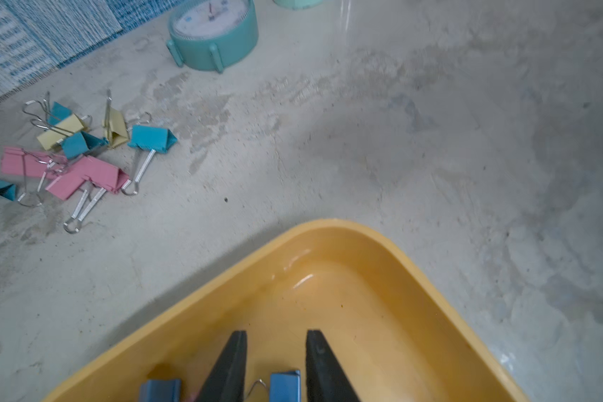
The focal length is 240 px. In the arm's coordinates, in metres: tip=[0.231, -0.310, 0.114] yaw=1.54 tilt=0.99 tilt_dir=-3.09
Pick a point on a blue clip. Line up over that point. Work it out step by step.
Blue clip: at (284, 396)
Spot straight below the gripper: (293, 345)
Offset right in the image ~ -0.004 m
Offset up in the image ~ -0.025 m
Image right, in the arm's axes = (cos(yaw), sin(yaw)) = (cos(1.54), sin(1.54)) = (0.031, 1.000)
Image up, in the arm's axes = (-sin(yaw), cos(yaw)) = (-1.000, 0.031)
Move = offset right * image right + offset up * image up = -0.004 * (0.031, 1.000) + (-0.025) * (-1.000, 0.031) = (0.025, -0.005) m
Target = tip + move = (0.231, -0.310) + (0.025, -0.005) = (0.256, -0.315) m
Distance to move = sqrt(0.025**2 + (-0.005)**2) = 0.025 m
Lined up to begin with (within 0.02 m)? 0.025 >= 0.02, so no
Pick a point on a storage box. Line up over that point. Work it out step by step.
Storage box: at (335, 224)
Spot straight below the gripper: (293, 345)
Offset right in the image ~ 0.031 m
Offset up in the image ~ 0.057 m
Image right, in the arm's axes = (cos(yaw), sin(yaw)) = (cos(1.54), sin(1.54)) = (0.031, 1.000)
Image up, in the arm's axes = (-sin(yaw), cos(yaw)) = (-1.000, 0.031)
Move = offset right * image right + offset up * image up = 0.031 * (0.031, 1.000) + 0.057 * (-1.000, 0.031) = (-0.056, 0.033) m
Target = tip + move = (0.231, -0.310) + (-0.056, 0.033) = (0.175, -0.277) m
Distance to move = sqrt((-0.056)**2 + 0.033**2) = 0.065 m
Lined up to begin with (within 0.02 m)? 0.065 >= 0.02, so no
